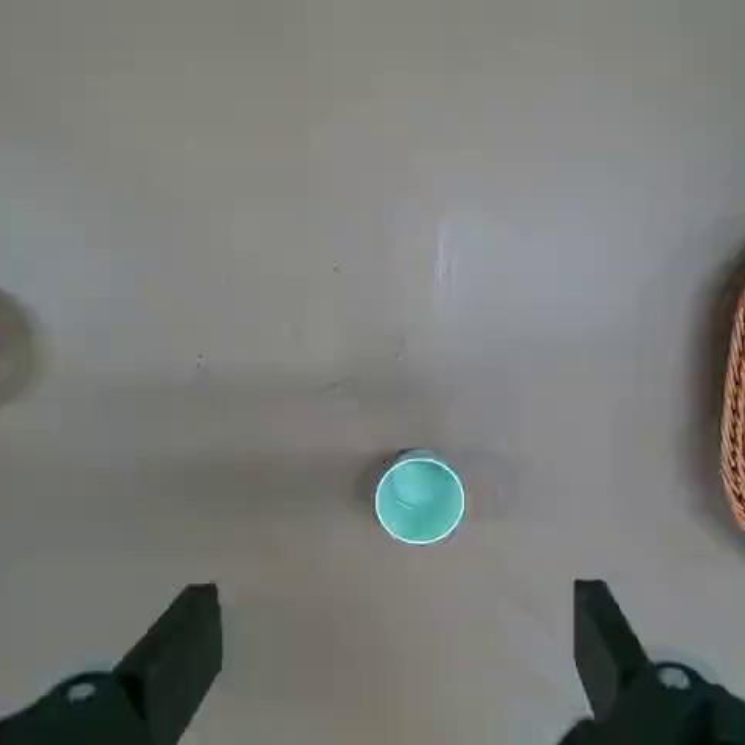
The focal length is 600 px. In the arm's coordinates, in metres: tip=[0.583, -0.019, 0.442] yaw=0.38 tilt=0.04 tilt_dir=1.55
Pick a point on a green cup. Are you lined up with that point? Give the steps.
Green cup: pixel (421, 492)
Spot straight below the gripper: (421, 394)
Error right in the picture: about -0.001 m
Error up in the picture: about -0.093 m
Picture right, in the arm's axes = (cos(yaw), sin(yaw)) = (cos(0.38), sin(0.38)) = (0.929, 0.371)
Picture up, in the arm's axes = (-sin(yaw), cos(yaw)) = (-0.371, 0.929)
Move = error right * picture right + error up * picture up = -0.001 * (0.929, 0.371) + (-0.093) * (-0.371, 0.929) = (0.034, -0.087) m
Target = tip + move = (0.583, -0.019) + (0.034, -0.087) = (0.617, -0.106) m
Distance to move = sqrt(0.034^2 + (-0.087)^2) = 0.093 m
Lined up (within 0.02 m)? 0.093 >= 0.02, so no
